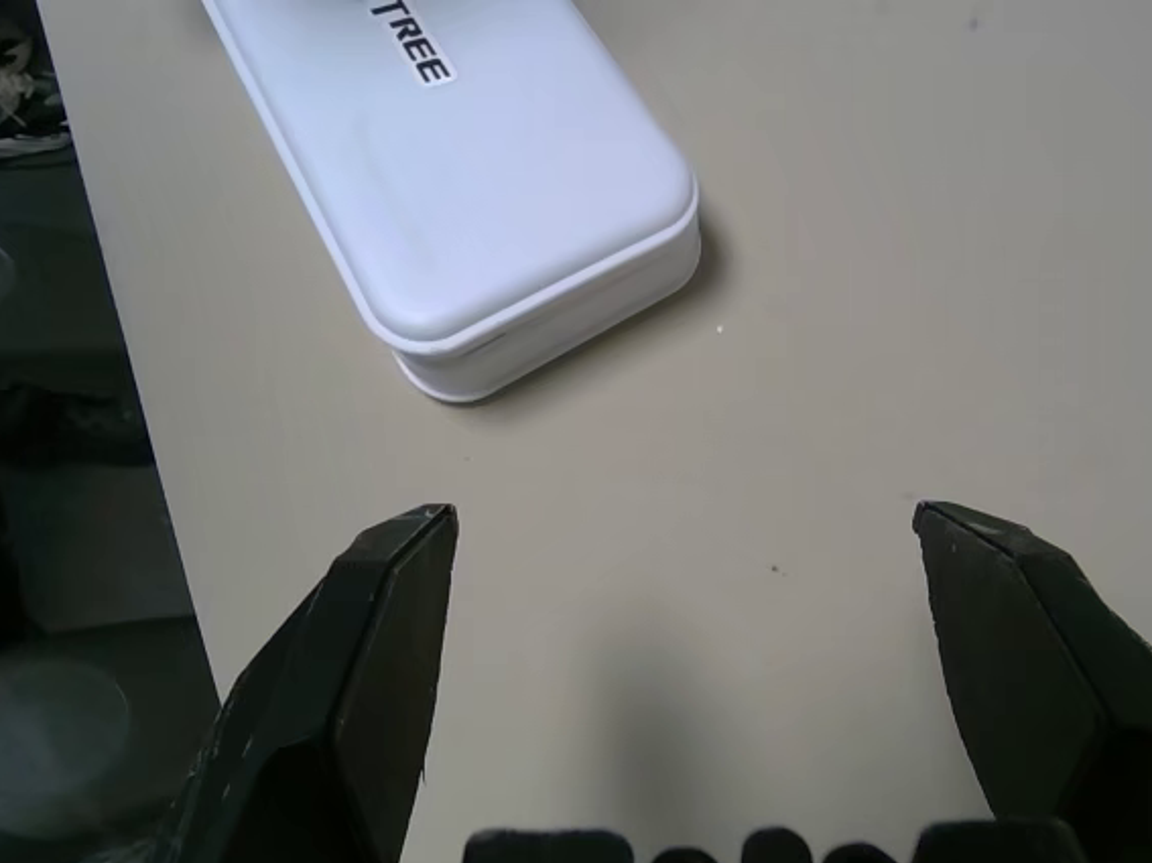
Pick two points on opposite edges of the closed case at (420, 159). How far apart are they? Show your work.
Physical size: about 8.8 cm
Endpoints: (312, 215), (614, 61)
Size in the image = sqrt((614 - 312)^2 + (215 - 61)^2) = 339 px
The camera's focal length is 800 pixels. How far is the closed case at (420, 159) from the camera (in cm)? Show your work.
Distance = focal length * physical size / size in the image = 800 * 8.8 / 339 = 20.8 cm
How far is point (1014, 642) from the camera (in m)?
0.094
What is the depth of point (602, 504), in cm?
19.6
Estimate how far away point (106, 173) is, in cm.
24.7
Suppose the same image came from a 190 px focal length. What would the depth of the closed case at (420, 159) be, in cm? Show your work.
Distance = focal length * physical size / size in the image = 190 * 8.8 / 339 = 4.9 cm
